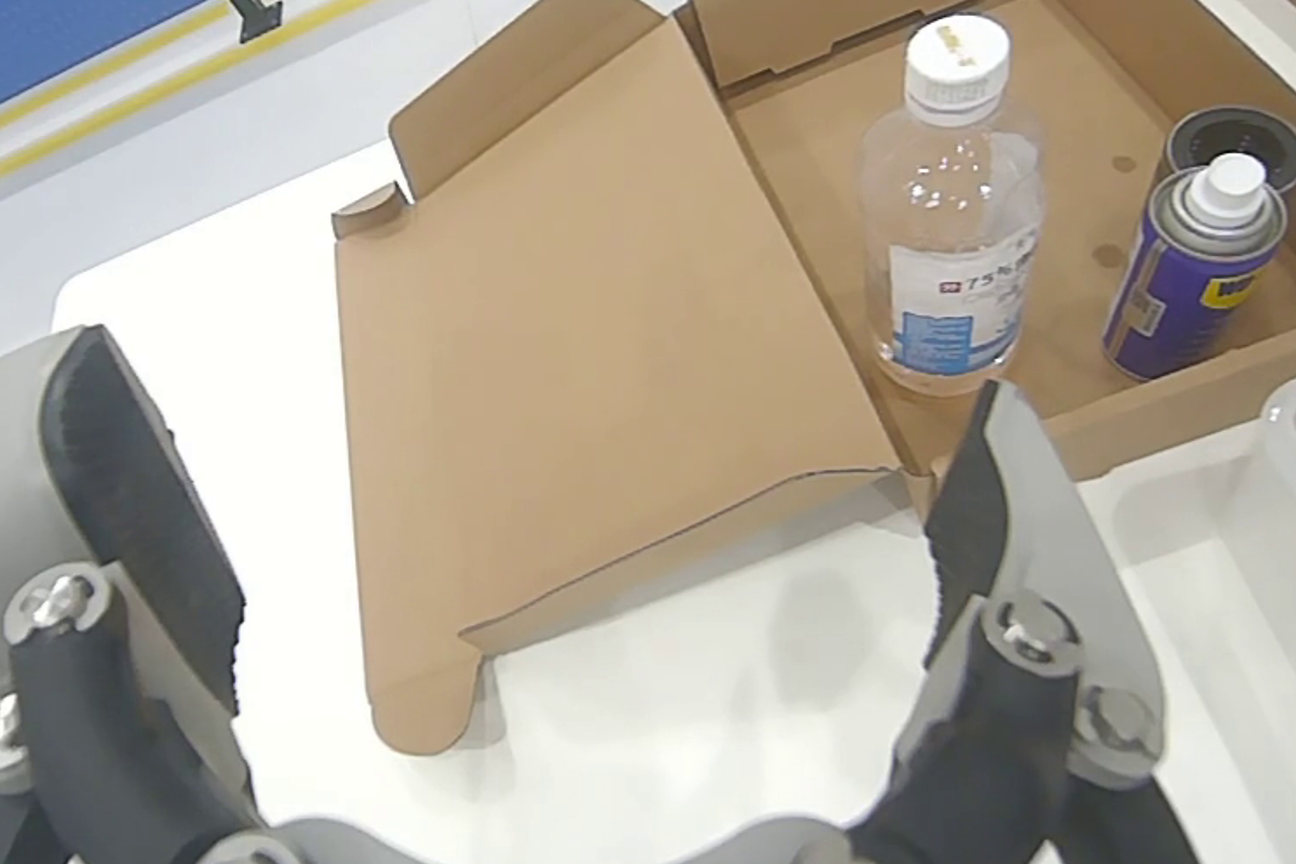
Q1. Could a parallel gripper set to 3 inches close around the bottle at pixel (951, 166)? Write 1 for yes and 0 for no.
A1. 1

